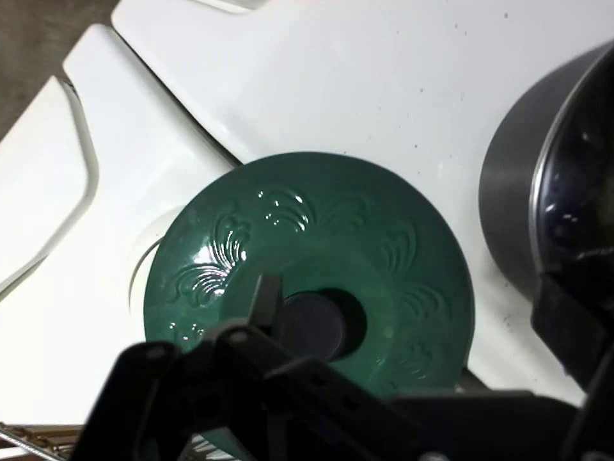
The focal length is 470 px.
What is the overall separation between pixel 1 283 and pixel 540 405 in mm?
440

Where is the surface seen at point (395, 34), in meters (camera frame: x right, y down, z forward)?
(0.062, -0.136, 0.326)

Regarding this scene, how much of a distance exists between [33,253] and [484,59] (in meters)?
0.383

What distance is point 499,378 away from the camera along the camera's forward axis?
0.348 m

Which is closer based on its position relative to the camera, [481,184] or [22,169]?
[481,184]

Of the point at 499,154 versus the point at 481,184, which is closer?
the point at 499,154

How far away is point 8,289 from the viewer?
0.409 meters

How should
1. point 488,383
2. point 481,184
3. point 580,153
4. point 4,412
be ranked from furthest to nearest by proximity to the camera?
point 4,412 > point 488,383 > point 481,184 > point 580,153

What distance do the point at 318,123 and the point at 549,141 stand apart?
169 mm

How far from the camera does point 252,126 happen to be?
348 millimetres

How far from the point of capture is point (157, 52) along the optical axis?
0.382m

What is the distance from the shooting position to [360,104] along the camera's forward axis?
33.6cm

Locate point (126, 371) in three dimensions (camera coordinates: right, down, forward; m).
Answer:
(-0.039, 0.030, 0.102)

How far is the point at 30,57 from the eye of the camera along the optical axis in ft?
4.267

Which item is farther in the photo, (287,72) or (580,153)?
(287,72)

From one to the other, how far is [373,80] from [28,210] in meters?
0.307

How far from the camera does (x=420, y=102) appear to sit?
0.331 meters

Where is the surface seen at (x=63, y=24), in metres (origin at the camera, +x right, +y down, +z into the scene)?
(-0.645, -0.548, 1.273)

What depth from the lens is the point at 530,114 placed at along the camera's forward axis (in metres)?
0.264

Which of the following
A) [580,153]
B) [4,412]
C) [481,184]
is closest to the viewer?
[580,153]

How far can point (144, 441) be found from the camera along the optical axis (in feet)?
0.274

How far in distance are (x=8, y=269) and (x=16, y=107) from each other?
1.137 meters

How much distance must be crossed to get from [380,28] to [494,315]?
8.81 inches
